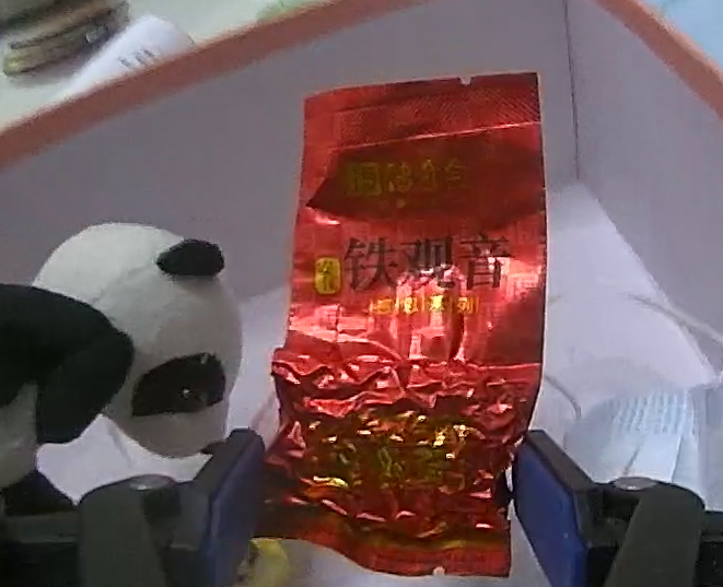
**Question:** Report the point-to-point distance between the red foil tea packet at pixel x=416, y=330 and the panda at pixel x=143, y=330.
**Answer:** about 0.071 m

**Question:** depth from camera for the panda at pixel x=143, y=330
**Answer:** about 0.188 m

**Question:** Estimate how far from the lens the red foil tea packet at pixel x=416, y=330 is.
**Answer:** about 0.153 m

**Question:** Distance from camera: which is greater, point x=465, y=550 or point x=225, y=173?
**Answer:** point x=225, y=173

